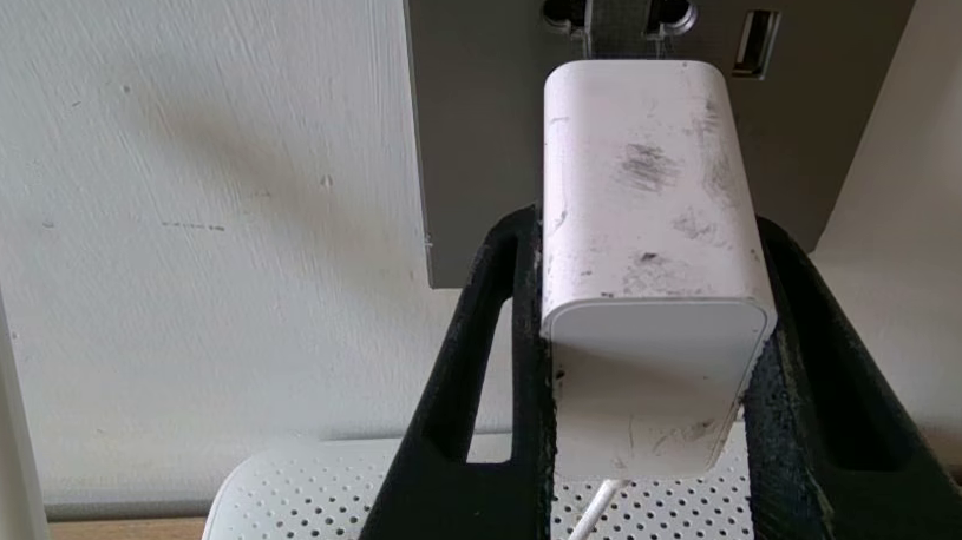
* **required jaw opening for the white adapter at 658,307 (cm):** 2.9
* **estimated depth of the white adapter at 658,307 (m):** 0.096
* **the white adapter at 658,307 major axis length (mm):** 67
